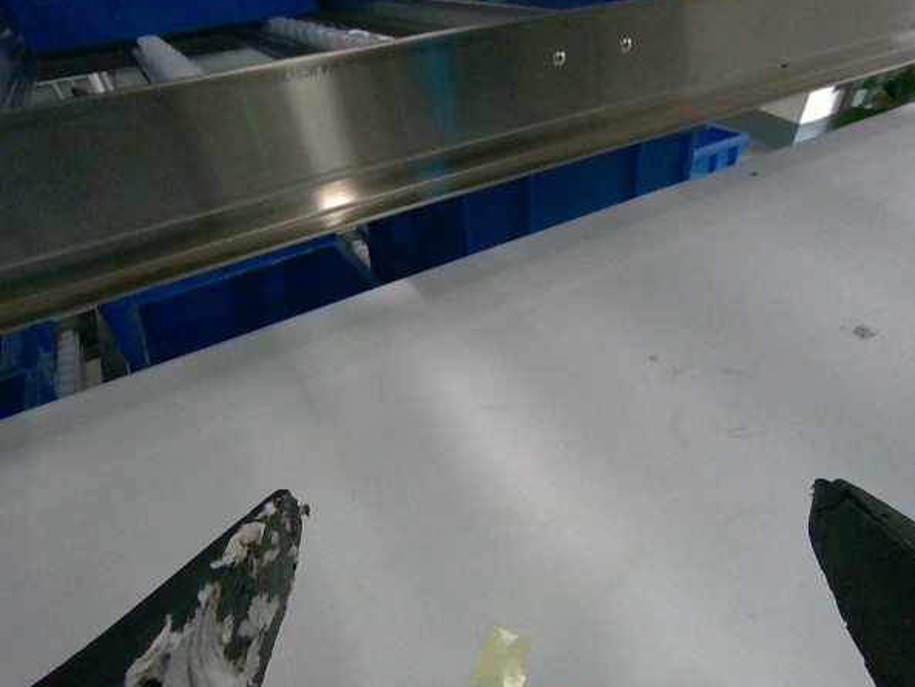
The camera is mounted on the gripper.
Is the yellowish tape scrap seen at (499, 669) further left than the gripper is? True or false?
true
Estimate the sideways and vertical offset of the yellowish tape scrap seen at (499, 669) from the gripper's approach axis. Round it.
0.01 m to the left and 0.18 m down
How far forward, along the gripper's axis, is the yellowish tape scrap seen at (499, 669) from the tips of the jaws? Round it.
around 0.09 m
